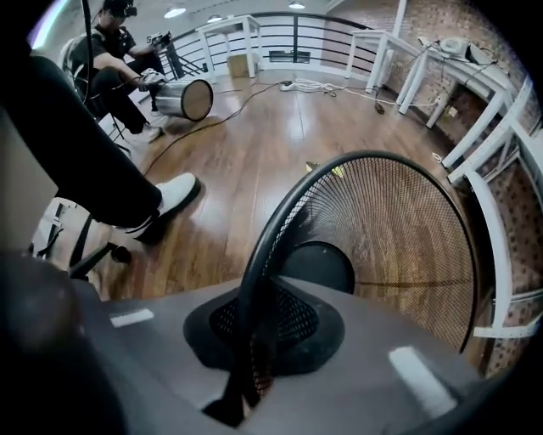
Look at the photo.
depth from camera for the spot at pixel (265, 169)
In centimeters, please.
About 29.6 cm.
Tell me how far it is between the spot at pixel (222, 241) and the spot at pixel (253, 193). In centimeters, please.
About 11.6 cm, straight-line.
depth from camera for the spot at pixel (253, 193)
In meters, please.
It's roughly 0.268 m from the lens.
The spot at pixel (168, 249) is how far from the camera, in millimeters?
Approximately 224 mm.
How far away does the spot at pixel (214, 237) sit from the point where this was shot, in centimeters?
The spot at pixel (214, 237) sits about 23.0 cm away.
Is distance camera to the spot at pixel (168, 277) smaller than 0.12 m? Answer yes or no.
no
